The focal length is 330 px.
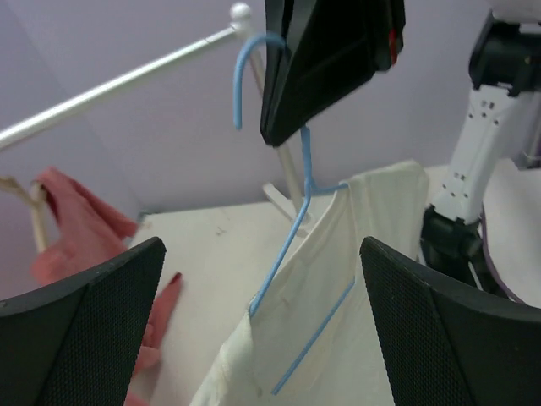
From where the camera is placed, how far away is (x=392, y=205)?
338 millimetres

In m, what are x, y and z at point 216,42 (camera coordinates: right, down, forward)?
(-0.085, -0.233, 0.470)

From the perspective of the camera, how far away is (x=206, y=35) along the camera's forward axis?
674 mm

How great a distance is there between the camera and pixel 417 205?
384 millimetres

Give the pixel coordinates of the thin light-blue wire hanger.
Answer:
[307,164]

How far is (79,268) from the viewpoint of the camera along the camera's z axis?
17.02 inches

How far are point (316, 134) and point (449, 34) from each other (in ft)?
1.081

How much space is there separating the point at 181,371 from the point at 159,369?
47 millimetres

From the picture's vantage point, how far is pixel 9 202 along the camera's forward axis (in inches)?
24.22

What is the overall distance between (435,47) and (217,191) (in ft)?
2.064

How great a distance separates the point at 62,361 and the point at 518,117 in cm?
53.3

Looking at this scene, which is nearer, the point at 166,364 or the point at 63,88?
the point at 166,364

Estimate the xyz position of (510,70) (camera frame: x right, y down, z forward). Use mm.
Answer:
(291, -168, 404)

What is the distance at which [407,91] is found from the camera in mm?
707

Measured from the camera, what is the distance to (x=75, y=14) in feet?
2.207

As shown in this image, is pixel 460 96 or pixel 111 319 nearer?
pixel 111 319

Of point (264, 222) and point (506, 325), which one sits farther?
point (264, 222)

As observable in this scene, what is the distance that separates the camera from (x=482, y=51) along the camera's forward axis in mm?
423
